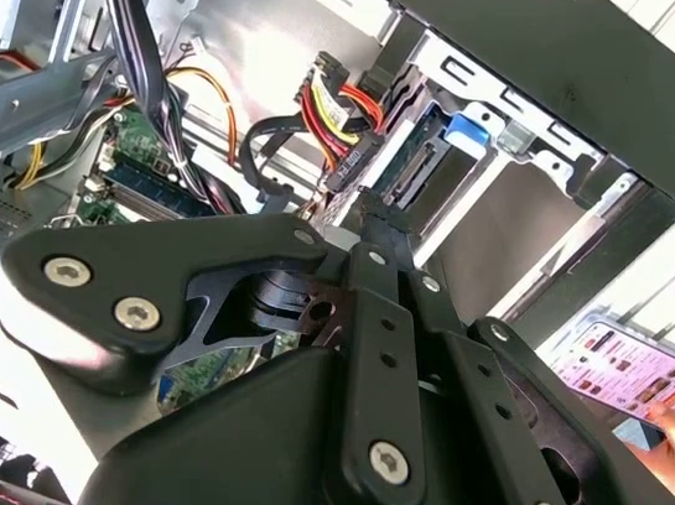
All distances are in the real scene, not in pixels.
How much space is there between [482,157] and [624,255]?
6.8cm

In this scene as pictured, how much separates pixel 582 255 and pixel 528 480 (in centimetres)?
14.8

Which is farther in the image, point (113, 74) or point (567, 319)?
point (113, 74)

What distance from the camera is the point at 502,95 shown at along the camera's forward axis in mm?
172

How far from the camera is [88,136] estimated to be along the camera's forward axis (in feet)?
1.120

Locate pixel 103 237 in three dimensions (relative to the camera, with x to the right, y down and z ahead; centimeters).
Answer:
(-3.9, -0.3, 8.2)

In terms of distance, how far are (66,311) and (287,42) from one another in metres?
0.296

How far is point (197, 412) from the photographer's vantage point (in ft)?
0.215

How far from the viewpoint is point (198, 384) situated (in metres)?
0.461

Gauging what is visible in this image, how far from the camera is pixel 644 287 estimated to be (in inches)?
15.95

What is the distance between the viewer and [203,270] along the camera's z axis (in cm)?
8.8

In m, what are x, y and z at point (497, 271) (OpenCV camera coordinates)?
(0.089, 0.011, 0.275)

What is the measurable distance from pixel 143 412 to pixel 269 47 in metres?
0.302

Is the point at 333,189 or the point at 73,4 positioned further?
the point at 73,4

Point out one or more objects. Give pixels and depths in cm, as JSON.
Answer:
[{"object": "phone", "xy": [640, 380], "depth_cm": 44.2}]

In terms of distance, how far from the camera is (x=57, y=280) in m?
0.070

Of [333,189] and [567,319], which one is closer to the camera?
[333,189]

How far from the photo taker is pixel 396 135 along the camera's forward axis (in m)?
0.202
